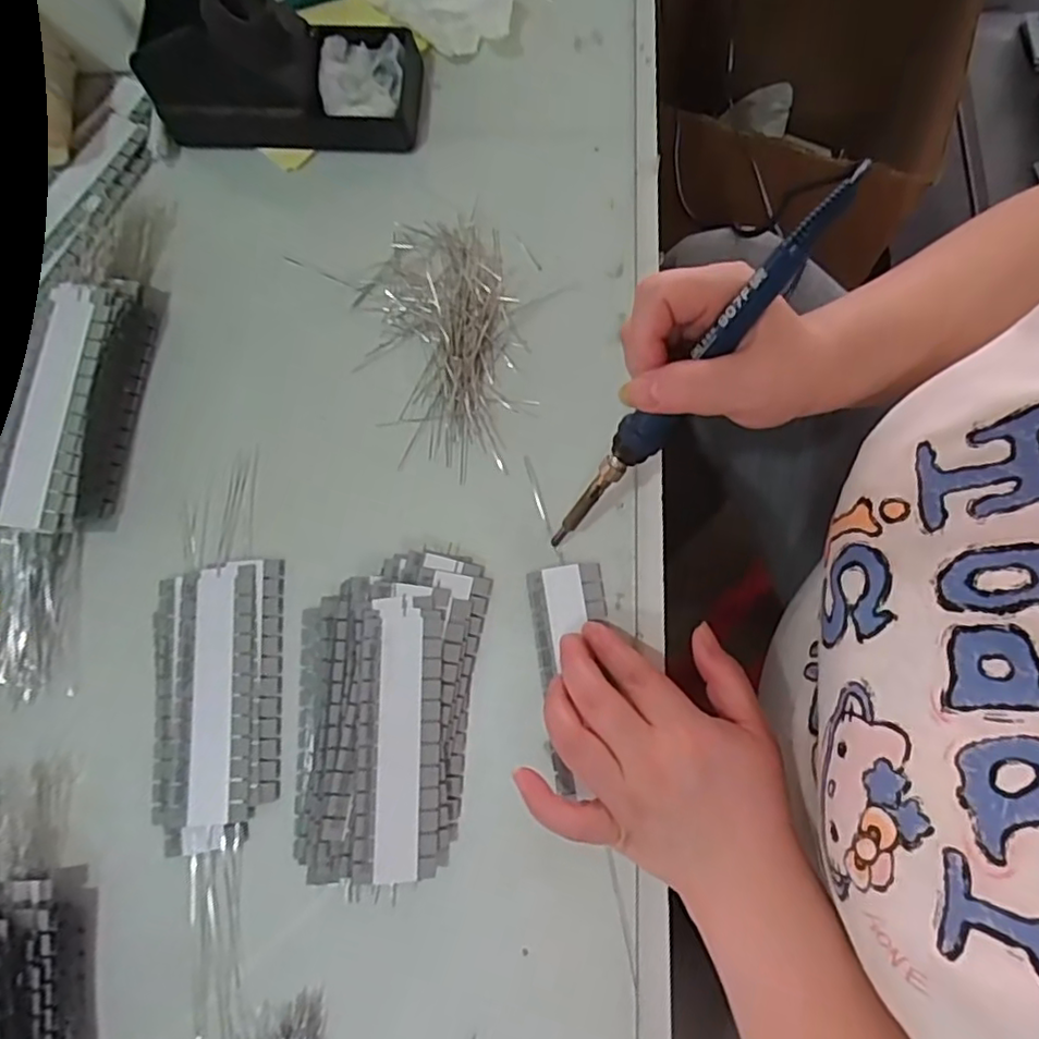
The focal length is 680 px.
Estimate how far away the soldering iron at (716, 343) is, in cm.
30.9
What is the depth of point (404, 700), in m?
0.341
